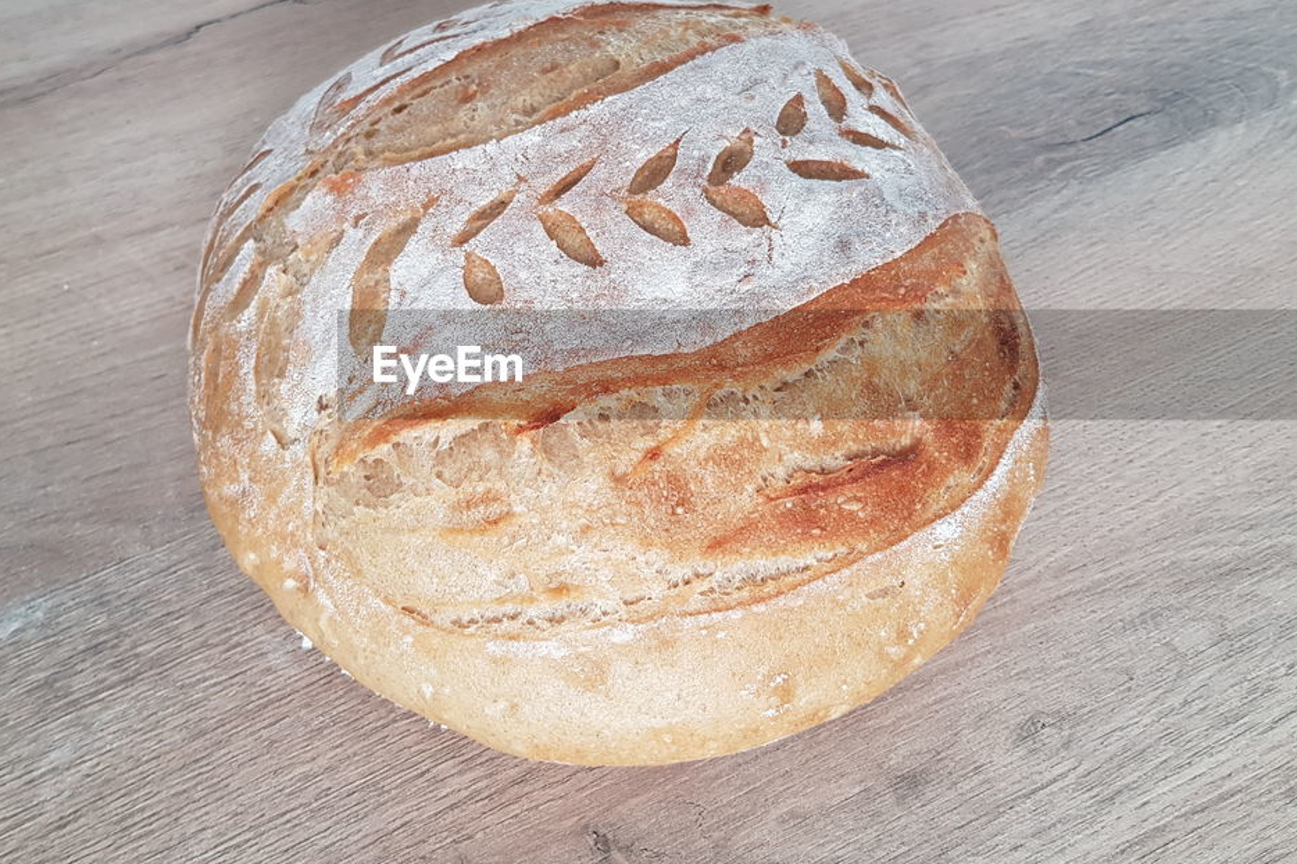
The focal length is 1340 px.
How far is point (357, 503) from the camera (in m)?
0.34
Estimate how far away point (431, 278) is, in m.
0.35
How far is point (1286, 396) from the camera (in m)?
0.45
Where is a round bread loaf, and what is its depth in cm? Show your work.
Pixel: (653, 397)
Edges: (204, 292), (1043, 463)
Apparent span = √((1043 - 204)² + (463 - 292)²) = 856 px
Actual span ≈ 22.0 cm
Distance from the camera = focal length · actual span / apparent span = 1340 · 22.0 / 856 = 34.4 cm
